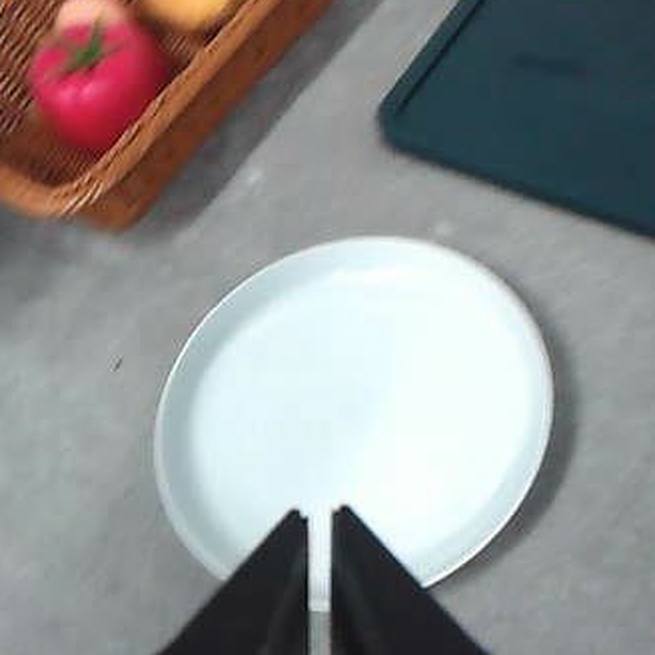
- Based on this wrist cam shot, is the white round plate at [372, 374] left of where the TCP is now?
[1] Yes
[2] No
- [2] No
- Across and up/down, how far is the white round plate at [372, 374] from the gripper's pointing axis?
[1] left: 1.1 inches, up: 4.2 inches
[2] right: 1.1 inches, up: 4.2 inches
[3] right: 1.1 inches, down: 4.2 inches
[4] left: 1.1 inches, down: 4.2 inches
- [3] right: 1.1 inches, down: 4.2 inches
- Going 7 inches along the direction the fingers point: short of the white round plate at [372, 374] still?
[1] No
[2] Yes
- [2] Yes
